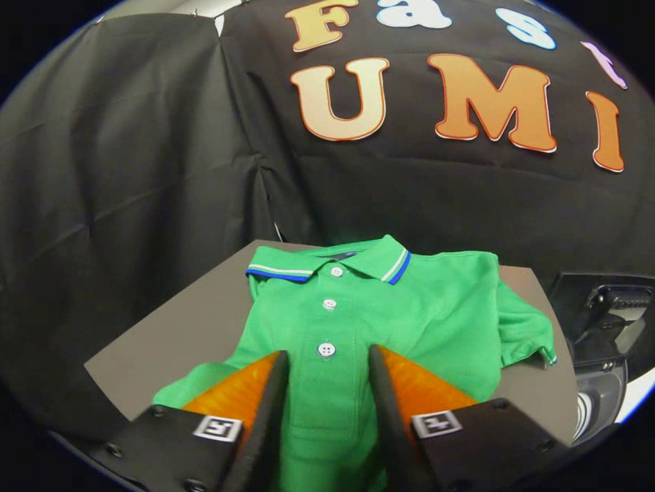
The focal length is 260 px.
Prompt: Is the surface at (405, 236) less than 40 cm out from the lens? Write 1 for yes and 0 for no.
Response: 0

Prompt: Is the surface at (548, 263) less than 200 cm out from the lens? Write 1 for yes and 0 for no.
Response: 1

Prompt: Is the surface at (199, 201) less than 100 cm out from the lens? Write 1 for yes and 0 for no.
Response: 1

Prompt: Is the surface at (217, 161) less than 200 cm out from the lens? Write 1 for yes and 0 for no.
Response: 1

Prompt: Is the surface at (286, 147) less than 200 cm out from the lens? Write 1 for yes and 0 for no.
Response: 1

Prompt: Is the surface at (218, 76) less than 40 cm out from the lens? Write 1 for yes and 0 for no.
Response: 0

